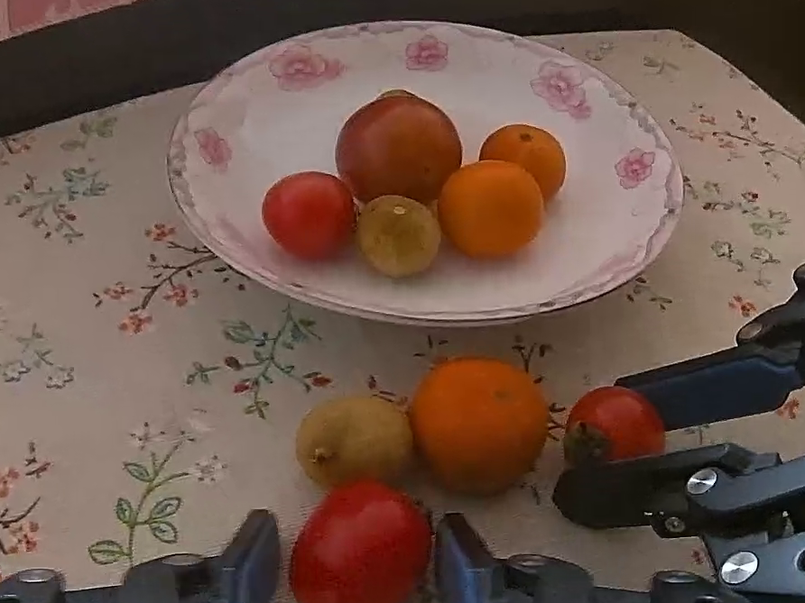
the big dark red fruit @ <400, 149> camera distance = 20.9 cm.
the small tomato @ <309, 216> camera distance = 20.3 cm.
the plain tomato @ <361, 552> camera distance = 13.8 cm.
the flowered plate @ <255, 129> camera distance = 25.1 cm.
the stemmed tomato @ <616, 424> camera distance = 16.1 cm.
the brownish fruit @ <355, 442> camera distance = 16.3 cm.
